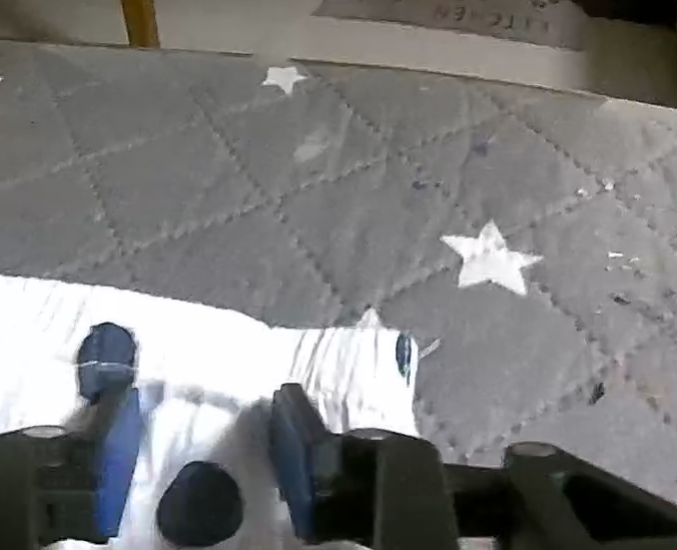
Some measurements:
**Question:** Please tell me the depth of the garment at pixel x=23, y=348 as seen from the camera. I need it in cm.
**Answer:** Approx. 15 centimeters.

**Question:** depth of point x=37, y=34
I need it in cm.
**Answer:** Approx. 179 centimeters.

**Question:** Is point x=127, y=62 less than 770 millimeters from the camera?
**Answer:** Yep.

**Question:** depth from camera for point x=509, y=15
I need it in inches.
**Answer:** Approx. 70 inches.

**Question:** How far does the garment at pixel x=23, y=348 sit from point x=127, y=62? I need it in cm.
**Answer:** Approx. 20 centimeters.

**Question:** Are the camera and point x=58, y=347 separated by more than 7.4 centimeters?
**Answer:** Yep.

